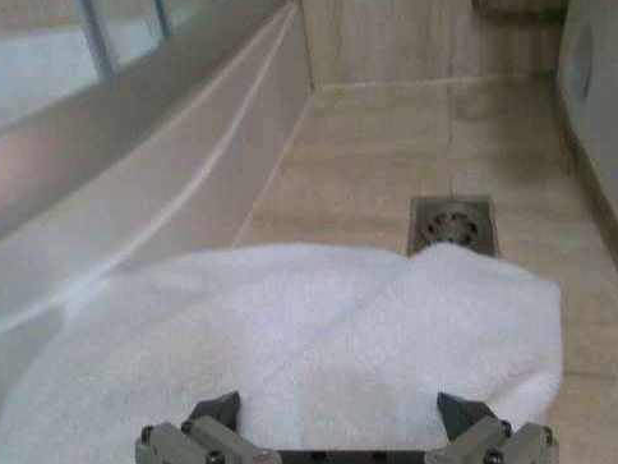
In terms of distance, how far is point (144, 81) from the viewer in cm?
43.3

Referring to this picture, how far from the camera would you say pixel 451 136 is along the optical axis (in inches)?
26.27

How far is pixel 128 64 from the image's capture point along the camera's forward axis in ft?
1.378

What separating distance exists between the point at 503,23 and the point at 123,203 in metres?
0.660

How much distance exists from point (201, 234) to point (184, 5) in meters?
0.194

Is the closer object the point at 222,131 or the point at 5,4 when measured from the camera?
the point at 222,131

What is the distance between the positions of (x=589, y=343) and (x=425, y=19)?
531mm

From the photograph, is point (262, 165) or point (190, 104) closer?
point (190, 104)

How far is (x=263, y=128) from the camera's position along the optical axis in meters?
0.646

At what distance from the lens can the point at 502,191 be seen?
1.801 ft

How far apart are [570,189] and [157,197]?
50.1 centimetres

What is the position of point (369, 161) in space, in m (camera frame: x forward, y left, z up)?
(0.654, -0.096, 0.082)

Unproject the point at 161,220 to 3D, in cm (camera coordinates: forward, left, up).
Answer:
(43.4, 15.2, 0.8)

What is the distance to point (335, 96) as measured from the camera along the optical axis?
2.733 feet

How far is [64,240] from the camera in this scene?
369mm

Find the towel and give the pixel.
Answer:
(290, 364)

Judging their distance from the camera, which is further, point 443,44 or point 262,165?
point 443,44

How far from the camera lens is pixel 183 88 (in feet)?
1.563
